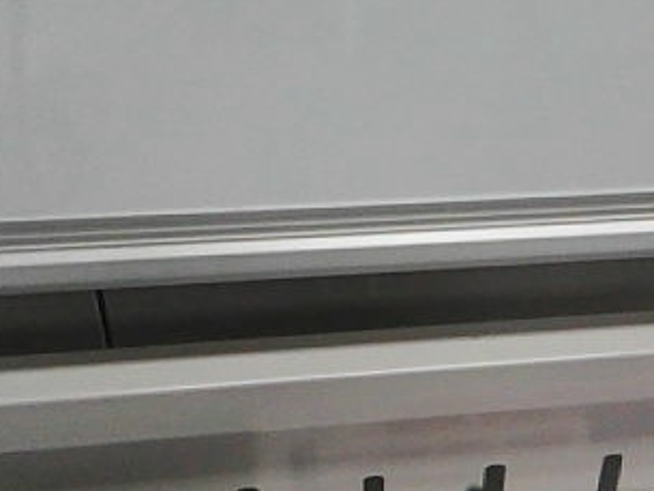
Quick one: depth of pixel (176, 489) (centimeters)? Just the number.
35.0
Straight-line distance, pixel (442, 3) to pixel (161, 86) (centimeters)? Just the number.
7.6
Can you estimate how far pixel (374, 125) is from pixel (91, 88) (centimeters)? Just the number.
7.4
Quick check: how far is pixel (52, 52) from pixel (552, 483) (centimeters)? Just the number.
21.9
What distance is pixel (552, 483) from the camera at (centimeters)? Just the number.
36.8
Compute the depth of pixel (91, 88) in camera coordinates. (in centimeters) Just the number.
28.3
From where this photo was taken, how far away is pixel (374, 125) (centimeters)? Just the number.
29.4
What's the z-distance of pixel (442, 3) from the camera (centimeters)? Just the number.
27.3
